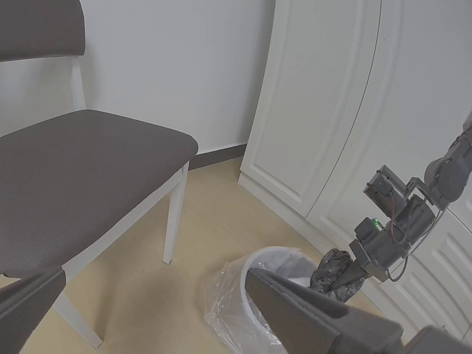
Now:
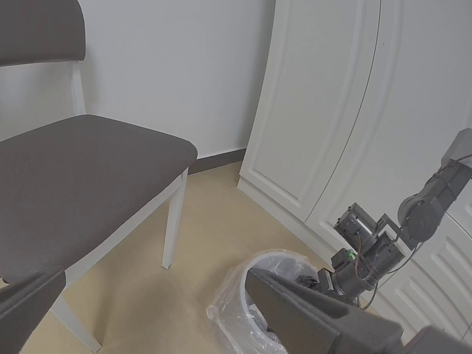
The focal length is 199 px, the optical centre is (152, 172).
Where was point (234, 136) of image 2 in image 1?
[235, 132]
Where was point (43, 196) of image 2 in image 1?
[44, 190]
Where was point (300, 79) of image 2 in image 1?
[301, 74]
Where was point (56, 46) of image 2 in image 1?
[55, 41]
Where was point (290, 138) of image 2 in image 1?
[291, 133]
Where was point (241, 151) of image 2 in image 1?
[242, 147]
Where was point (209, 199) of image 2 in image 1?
[210, 194]
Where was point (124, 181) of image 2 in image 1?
[124, 175]
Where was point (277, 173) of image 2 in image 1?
[278, 169]
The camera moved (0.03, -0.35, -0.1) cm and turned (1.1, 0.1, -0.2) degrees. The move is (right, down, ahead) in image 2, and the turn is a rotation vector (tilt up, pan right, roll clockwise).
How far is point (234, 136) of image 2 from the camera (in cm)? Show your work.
Match in image 1: (235, 132)
Lens distortion: small
With the camera's turn undone = (235, 132) rotated by (-1.1, -0.1, 0.2) degrees = (234, 136)
Shift in x = 234 - 234 = 0 px, too small to triangulate
Depth by eye ≈ 113.1 cm
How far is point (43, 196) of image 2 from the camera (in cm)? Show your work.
Match in image 1: (44, 190)
Lens distortion: too large to triangulate
Depth by eye ≈ 24.8 cm
